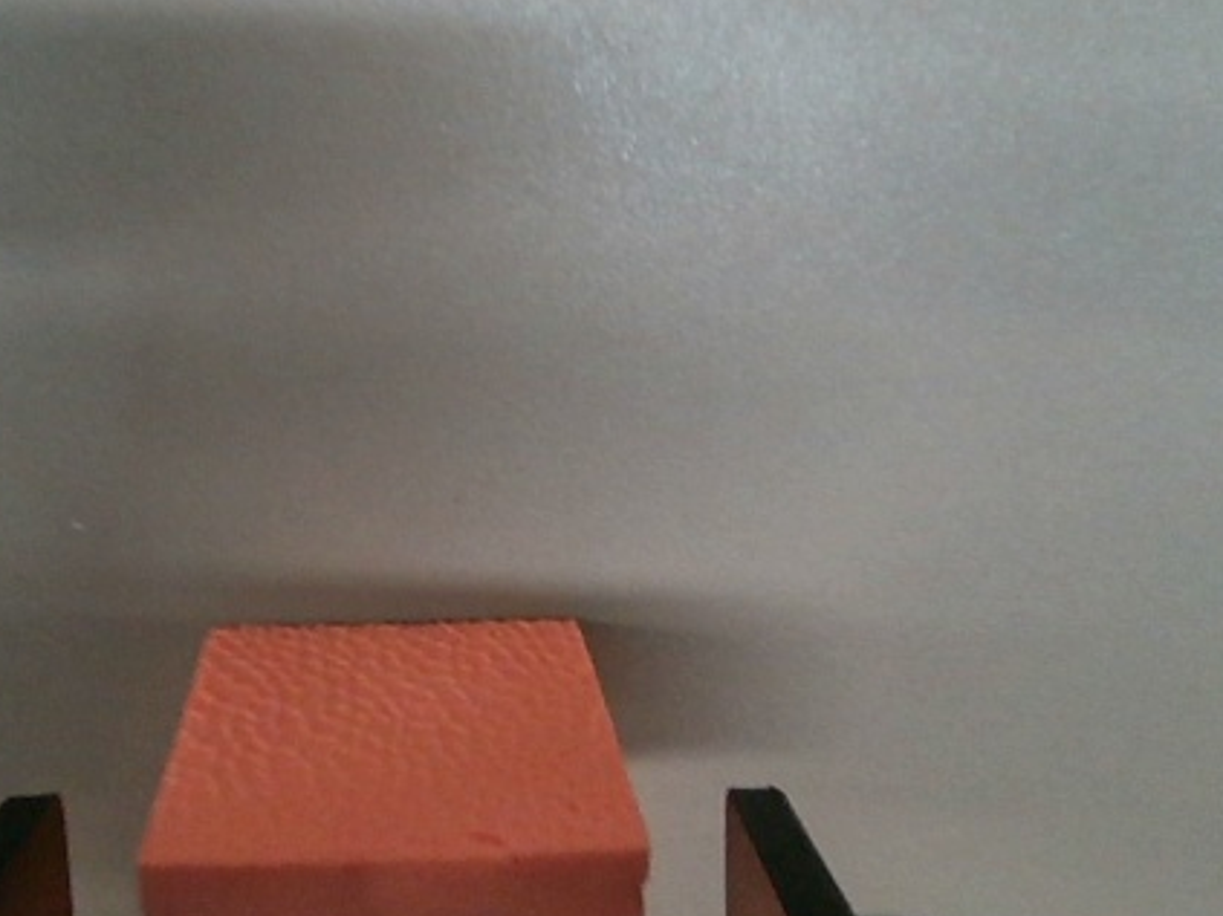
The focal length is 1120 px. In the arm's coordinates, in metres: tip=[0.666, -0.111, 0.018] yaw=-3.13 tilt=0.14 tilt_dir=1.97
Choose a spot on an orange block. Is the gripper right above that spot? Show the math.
Orange block: pixel (397, 822)
Where the gripper would land: (399, 810)
Error right in the picture ≈ 0.000 m
Error up in the picture ≈ 0.016 m
Picture right, in the arm's axes = (cos(yaw), sin(yaw)) = (cos(-3.13), sin(-3.13)) = (-1.000, -0.012)
Picture up, in the arm's axes = (-sin(yaw), cos(yaw)) = (0.012, -1.000)
Move = error right × picture right + error up × picture up = 0.000 × (-1.000, -0.012) + 0.016 × (0.012, -1.000) = (0.000, -0.016) m
Target = tip + move = (0.666, -0.111) + (0.000, -0.016) = (0.666, -0.127) m
Length of the move = √(0.000² + (-0.016)²) = 0.016 m
Lined up (within 0.02 m)? 0.016 < 0.02, so yes
